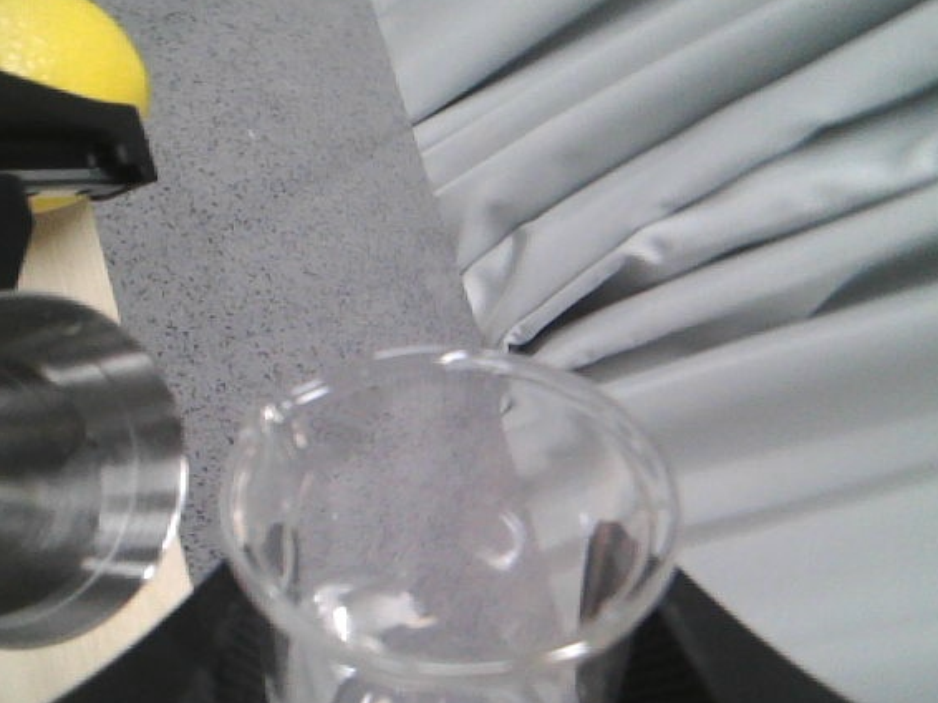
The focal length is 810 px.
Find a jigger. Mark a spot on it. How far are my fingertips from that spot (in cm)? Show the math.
Where the fingertips would meet: pixel (456, 582), depth ≈ 11.7 cm
Jigger: pixel (53, 470), depth ≈ 12.4 cm
Ahead = object depth - fingertip depth = 12.4 - 11.7 = 0.7 cm
Right of the fingertips ≈ -6.1 cm
Down from the fingertips ≈ -1.5 cm
Straight-line distance = √(ahead² + right² + down²) = √(0.7² + (-6.1)² + (-1.5)²) = 6.3 cm
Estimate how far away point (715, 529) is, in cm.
55.4
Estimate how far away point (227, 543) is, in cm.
9.7
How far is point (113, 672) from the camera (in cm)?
7.8
